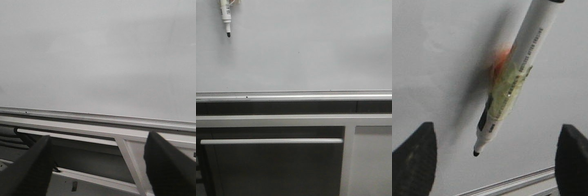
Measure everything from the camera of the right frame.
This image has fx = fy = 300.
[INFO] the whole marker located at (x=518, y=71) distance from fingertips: 6 centimeters
